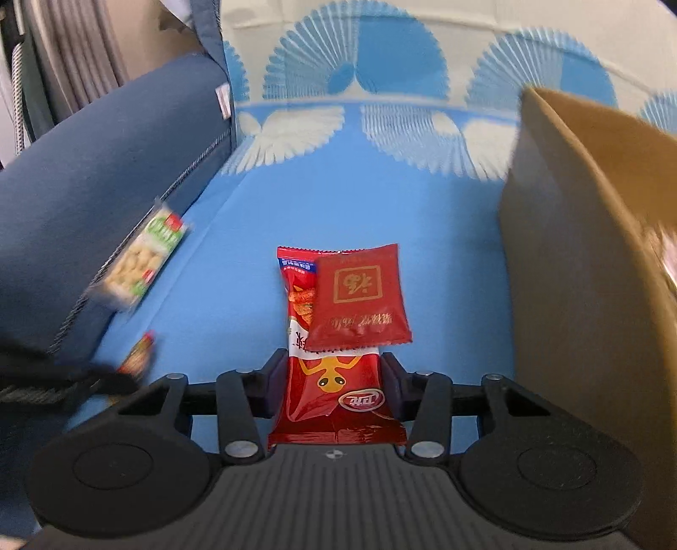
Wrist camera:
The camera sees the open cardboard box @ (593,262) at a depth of 10 cm.
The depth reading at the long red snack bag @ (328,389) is 13 cm.
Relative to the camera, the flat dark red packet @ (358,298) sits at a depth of 16 cm.
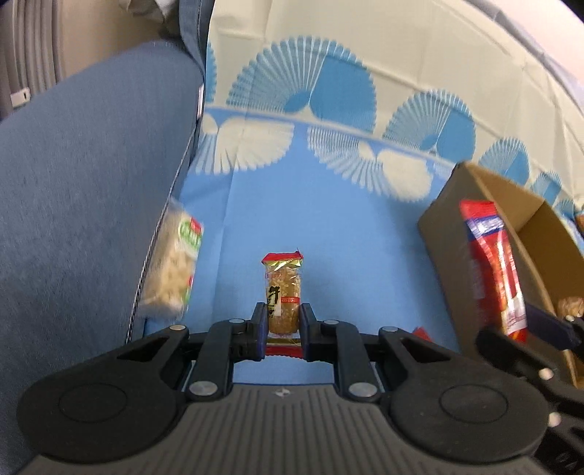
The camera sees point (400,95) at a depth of 45 cm.
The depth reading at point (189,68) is 33 cm.
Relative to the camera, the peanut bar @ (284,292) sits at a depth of 15 cm.
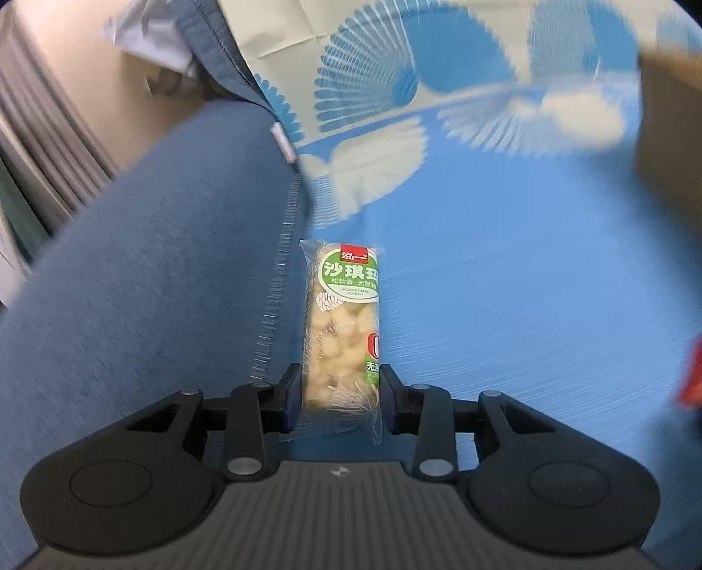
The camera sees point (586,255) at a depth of 19 cm.
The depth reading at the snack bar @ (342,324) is 16 cm.
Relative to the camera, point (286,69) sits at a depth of 34 cm.
